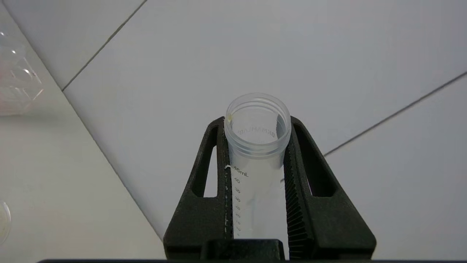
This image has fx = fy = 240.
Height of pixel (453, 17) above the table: 587 millimetres
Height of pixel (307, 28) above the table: 441 millimetres
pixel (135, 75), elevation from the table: 156 millimetres
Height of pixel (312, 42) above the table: 435 millimetres
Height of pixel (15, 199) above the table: 0 millimetres
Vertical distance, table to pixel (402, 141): 455 millimetres
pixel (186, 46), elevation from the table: 271 millimetres
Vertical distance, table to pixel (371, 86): 464 millimetres
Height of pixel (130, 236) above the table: 0 millimetres
